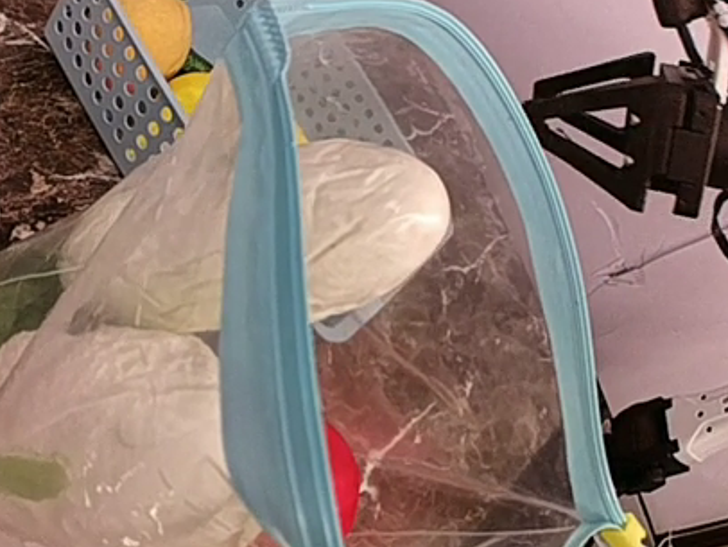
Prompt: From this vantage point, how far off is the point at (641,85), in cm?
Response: 26.2 centimetres

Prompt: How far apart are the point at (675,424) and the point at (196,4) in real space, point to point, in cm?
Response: 59.0 centimetres

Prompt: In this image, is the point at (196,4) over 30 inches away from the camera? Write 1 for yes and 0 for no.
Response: 0

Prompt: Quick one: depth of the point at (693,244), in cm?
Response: 72.5 centimetres

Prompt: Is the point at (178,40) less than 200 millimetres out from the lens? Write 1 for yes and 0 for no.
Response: 0

